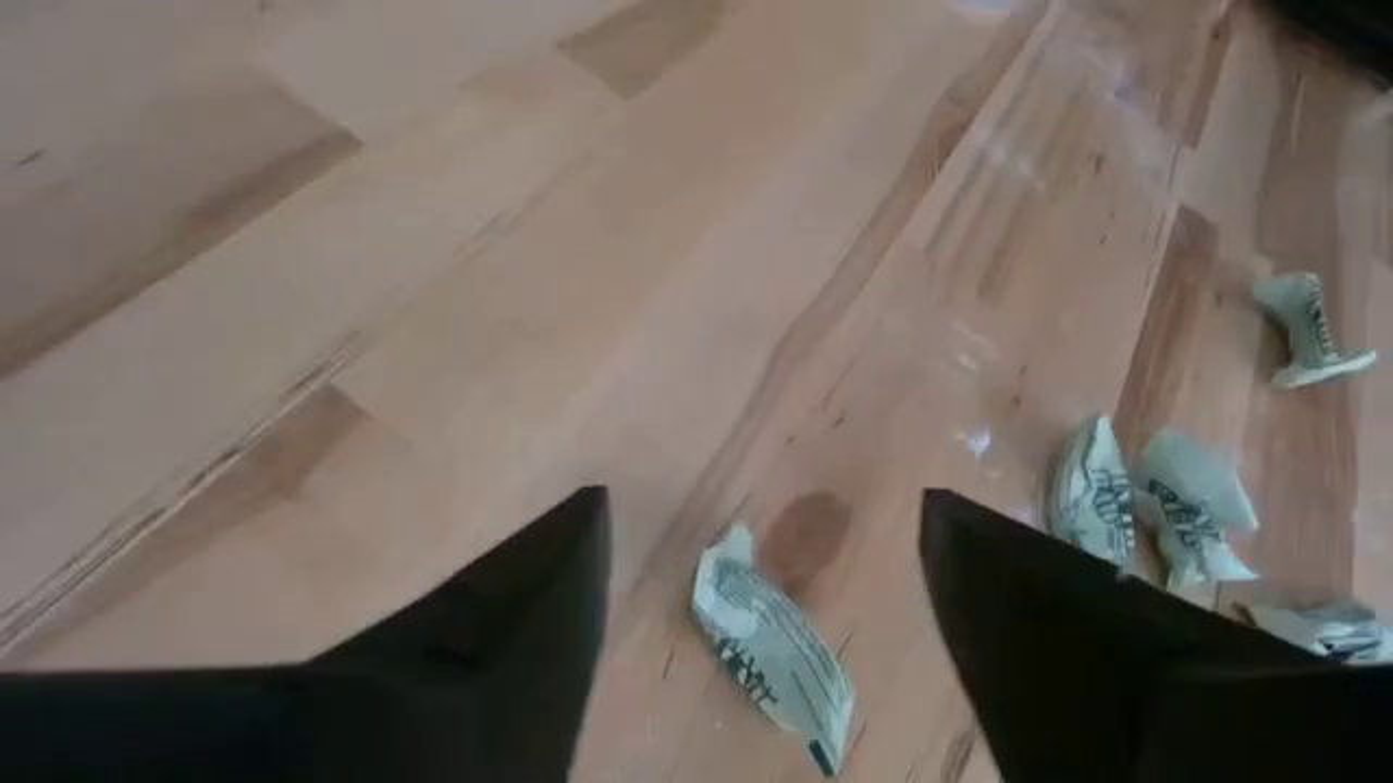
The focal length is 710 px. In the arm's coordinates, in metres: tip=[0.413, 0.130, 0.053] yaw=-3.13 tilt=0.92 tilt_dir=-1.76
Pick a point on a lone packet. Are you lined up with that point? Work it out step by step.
Lone packet: pixel (767, 649)
Going straight down, the gripper lands at: (688, 603)
Error right in the image: about 0.015 m
Error up in the image: about -0.010 m
Image right, in the arm's axes = (cos(yaw), sin(yaw)) = (cos(-3.13), sin(-3.13)) = (-1.000, -0.012)
Image up, in the arm's axes = (-sin(yaw), cos(yaw)) = (0.012, -1.000)
Move = error right * image right + error up * image up = 0.015 * (-1.000, -0.012) + (-0.010) * (0.012, -1.000) = (-0.015, 0.010) m
Goal = tip + move = (0.413, 0.130) + (-0.015, 0.010) = (0.398, 0.140) m
Distance to move = sqrt((-0.015)^2 + 0.010^2) = 0.018 m
Lined up (within 0.02 m)? 0.018 < 0.02, so yes
